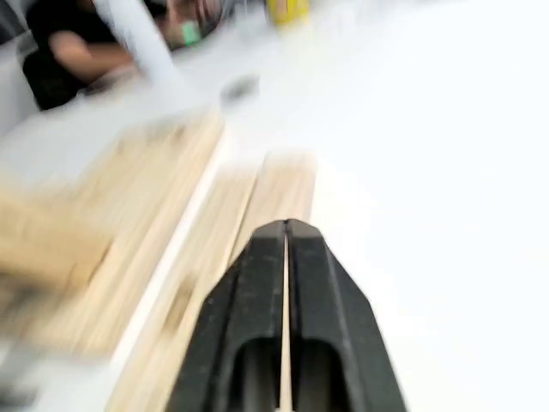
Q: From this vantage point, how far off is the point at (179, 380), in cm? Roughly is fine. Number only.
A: 5
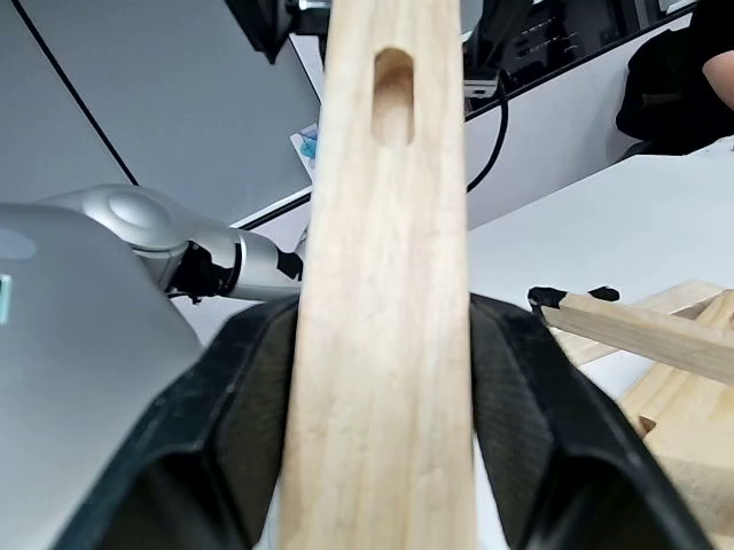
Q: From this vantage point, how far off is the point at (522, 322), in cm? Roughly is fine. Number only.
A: 7
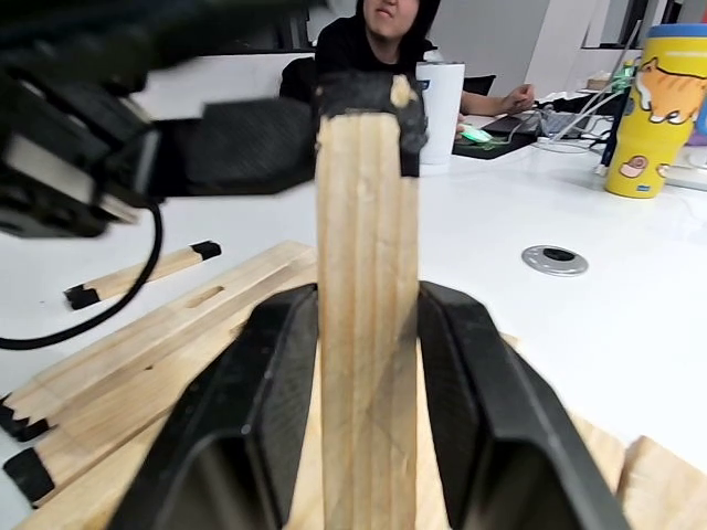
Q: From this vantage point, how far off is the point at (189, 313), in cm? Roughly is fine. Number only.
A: 26
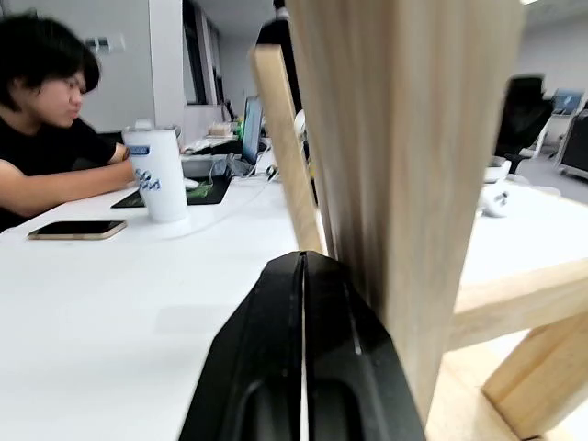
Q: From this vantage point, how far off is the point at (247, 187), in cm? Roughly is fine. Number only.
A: 78
